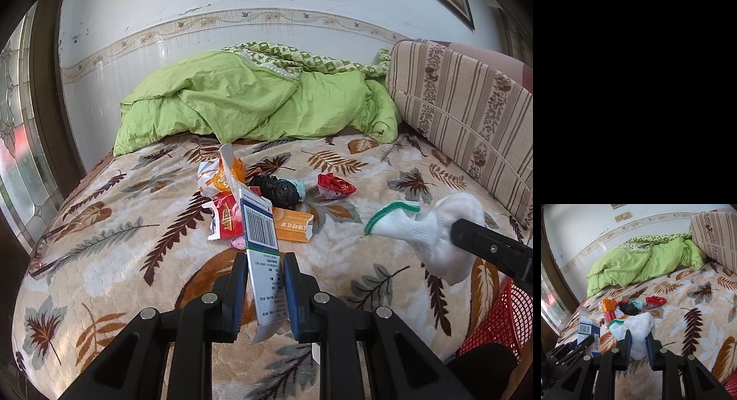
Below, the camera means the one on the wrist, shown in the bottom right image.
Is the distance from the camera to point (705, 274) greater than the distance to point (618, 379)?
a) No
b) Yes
b) Yes

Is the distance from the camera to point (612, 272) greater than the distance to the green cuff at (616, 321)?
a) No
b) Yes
b) Yes

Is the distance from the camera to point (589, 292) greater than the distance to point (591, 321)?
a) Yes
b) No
a) Yes

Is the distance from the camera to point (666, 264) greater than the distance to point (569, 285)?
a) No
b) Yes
a) No

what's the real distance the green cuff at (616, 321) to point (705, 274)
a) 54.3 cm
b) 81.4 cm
a) 54.3 cm

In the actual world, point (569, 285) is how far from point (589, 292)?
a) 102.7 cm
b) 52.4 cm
b) 52.4 cm

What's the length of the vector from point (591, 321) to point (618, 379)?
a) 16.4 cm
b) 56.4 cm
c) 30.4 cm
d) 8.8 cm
a) 16.4 cm

